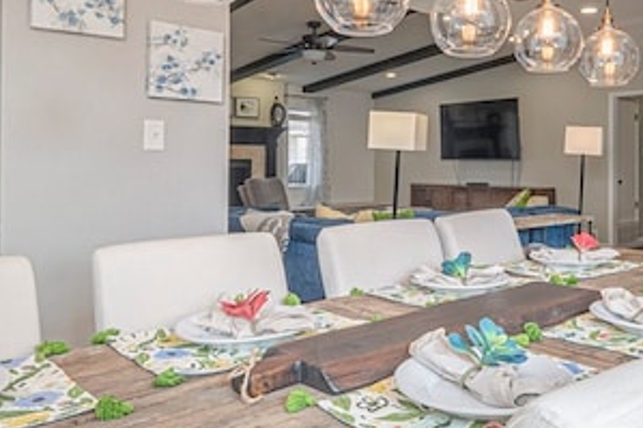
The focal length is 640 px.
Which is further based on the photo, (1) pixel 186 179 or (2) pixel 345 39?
(2) pixel 345 39

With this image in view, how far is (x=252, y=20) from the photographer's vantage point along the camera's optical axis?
6.90m

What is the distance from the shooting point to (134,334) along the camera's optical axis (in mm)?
1577

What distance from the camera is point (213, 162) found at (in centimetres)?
302

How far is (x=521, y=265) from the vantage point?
2233 millimetres

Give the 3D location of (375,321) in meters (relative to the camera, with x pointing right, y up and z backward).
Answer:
(0.13, -0.25, -1.52)

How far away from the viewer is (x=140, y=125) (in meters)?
2.80

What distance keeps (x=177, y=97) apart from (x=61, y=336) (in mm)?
1033

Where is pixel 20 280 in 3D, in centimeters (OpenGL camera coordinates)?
(-65, -14, -160)

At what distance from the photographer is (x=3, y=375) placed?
125cm

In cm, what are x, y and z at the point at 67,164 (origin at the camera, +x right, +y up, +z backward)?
(-94, 20, -264)

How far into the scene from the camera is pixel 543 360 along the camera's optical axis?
1.13 metres

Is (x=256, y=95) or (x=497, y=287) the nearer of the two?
(x=497, y=287)

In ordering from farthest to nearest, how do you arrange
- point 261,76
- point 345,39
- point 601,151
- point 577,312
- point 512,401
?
point 261,76 → point 345,39 → point 601,151 → point 577,312 → point 512,401

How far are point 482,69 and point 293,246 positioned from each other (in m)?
5.93

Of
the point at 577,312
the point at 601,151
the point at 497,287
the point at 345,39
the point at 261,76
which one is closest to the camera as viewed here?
the point at 577,312

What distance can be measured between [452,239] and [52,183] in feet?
4.96

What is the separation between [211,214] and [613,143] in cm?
606

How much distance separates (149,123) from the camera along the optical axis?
9.26 feet

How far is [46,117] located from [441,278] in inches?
63.7

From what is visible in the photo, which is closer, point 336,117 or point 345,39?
point 345,39

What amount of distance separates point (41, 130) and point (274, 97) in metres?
7.92

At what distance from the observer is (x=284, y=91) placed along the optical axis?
411 inches
